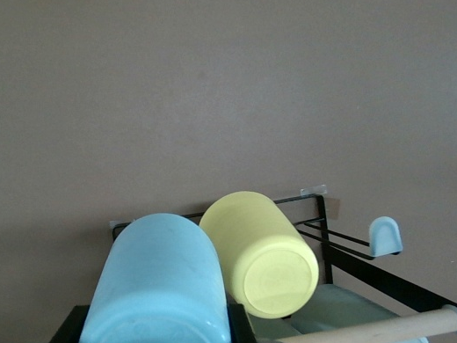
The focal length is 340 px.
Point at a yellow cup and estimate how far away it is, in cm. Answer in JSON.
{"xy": [261, 258], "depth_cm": 20.2}
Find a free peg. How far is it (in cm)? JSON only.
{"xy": [385, 236], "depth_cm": 21.7}
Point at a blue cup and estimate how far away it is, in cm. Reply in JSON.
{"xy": [157, 317], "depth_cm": 12.7}
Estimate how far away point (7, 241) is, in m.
0.346
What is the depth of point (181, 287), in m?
0.138
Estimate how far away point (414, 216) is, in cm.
39.3
